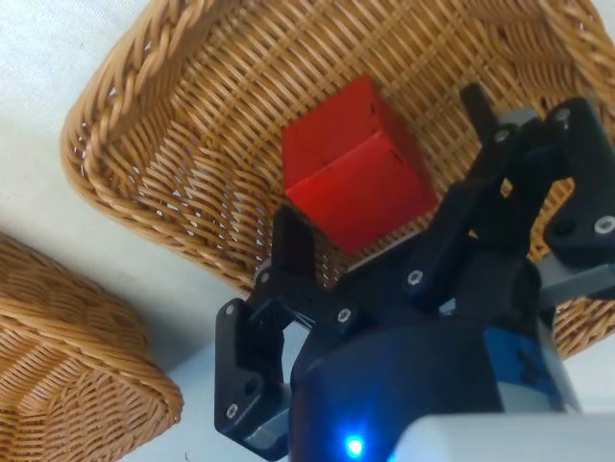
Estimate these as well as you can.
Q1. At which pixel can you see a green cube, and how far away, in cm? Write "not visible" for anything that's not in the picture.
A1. not visible

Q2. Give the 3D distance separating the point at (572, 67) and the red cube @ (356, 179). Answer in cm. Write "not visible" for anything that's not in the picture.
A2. Best guess: 9.7 cm.

